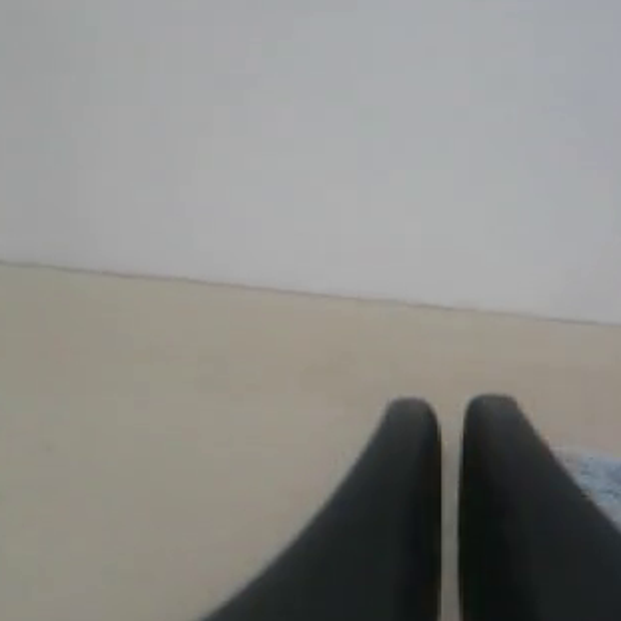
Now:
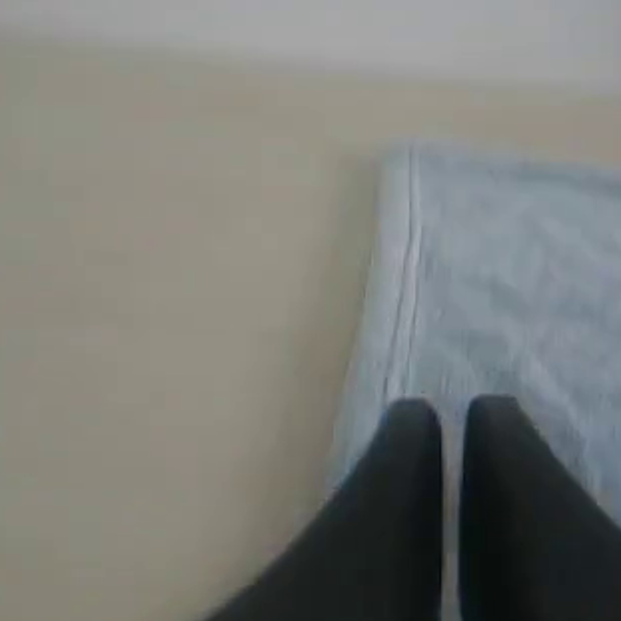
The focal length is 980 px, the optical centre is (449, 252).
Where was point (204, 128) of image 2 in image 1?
[287, 418]
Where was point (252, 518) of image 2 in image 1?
out of view
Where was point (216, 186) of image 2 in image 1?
[297, 508]
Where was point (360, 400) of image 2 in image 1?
out of view
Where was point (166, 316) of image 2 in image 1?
out of view
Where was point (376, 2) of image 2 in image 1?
[465, 260]
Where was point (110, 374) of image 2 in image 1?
out of view
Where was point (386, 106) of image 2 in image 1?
[473, 375]
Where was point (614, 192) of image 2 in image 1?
out of view
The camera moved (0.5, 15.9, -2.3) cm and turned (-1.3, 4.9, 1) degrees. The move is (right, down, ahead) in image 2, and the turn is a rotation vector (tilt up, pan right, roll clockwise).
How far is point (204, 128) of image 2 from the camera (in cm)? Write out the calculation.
Match in image 1: (287, 418)
Lens distortion: small
Without the rotation = (287, 418) rotated by (1.3, -4.9, -1) degrees = (203, 402)
Shift in y = 402 - 128 = 274 px
Pixels from centre = 402 - 252 = 150 px
Depth = (focal length × move down - pixels from centre × move ahead) / shift = (980 × 15.9 - 150 × (-2.3)) / 274 = (15582 - (-345)) / 274 = 15927 / 274 = 58.1 cm
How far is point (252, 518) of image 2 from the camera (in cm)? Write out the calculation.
Match in image 1: out of view, so can't triangulate
Depth ≈ 33.7 cm
